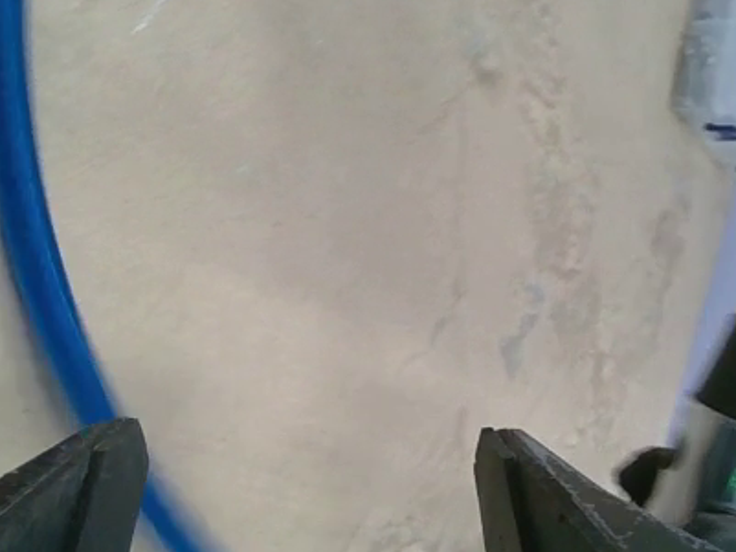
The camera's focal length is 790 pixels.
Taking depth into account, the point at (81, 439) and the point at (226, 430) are 15.3 cm apart.
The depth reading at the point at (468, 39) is 36.4 cm.
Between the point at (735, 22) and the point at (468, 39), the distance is 31.7 cm.
